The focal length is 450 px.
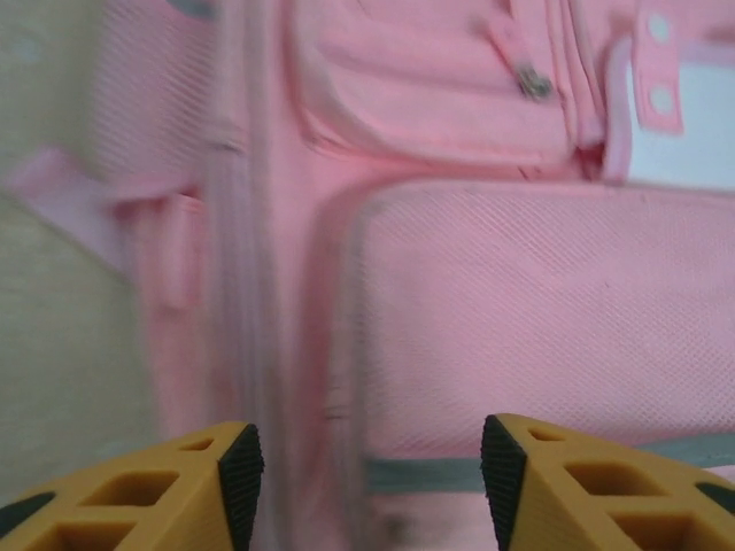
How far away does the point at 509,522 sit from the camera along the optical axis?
0.256ft

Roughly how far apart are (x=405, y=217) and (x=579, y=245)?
0.07m

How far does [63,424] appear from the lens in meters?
0.15

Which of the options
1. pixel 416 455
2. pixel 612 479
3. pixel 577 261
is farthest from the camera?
pixel 577 261

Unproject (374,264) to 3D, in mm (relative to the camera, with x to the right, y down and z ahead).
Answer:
(3, -3, 136)

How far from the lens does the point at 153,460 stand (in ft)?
0.24

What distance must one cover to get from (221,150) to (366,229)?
50 mm

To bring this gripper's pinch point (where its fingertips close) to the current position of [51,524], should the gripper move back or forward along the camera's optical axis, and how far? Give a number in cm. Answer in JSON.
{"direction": "back", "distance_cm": 3.6}

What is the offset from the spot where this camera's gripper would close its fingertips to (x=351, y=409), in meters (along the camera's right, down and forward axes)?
(-0.005, 0.002, 0.031)

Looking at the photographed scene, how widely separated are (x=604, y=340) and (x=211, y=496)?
13.3cm

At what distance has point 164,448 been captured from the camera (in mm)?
77

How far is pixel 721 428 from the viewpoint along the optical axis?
0.14m

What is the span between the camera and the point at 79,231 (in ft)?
0.57

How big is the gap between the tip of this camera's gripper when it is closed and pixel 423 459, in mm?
36

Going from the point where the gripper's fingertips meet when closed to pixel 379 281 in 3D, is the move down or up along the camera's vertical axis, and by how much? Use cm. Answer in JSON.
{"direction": "up", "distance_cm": 3.3}

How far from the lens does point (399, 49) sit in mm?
163

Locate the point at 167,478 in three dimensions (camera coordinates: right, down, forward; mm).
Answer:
(-31, 32, 71)

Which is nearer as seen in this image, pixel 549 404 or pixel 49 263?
pixel 549 404

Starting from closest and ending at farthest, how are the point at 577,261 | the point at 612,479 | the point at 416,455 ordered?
the point at 612,479, the point at 416,455, the point at 577,261

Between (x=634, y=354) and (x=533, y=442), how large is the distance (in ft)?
0.32

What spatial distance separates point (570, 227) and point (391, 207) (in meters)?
0.07

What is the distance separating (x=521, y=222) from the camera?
0.15m

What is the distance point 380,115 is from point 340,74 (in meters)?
0.02

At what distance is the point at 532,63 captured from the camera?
0.18 m

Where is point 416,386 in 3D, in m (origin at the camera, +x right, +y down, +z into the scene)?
(0.015, 0.032, 0.128)

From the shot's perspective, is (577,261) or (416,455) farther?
(577,261)

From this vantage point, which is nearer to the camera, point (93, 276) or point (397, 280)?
point (397, 280)
